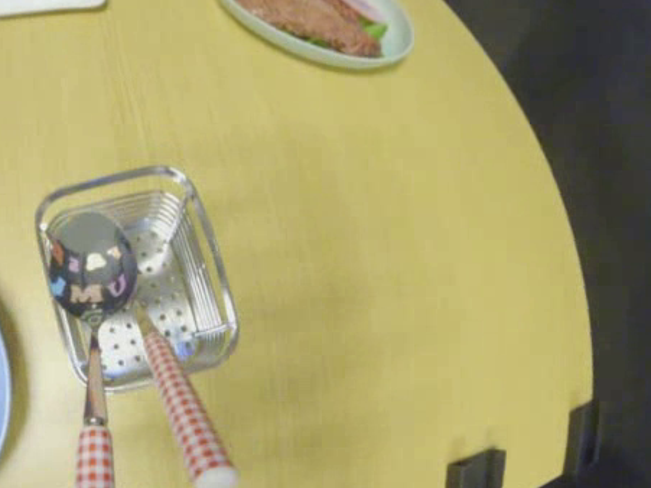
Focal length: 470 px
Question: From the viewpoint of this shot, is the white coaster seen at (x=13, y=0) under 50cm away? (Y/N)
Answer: Y.

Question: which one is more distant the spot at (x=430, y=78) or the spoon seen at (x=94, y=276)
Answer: spot at (x=430, y=78)

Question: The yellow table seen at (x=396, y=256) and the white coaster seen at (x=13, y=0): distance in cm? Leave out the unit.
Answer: 41.0

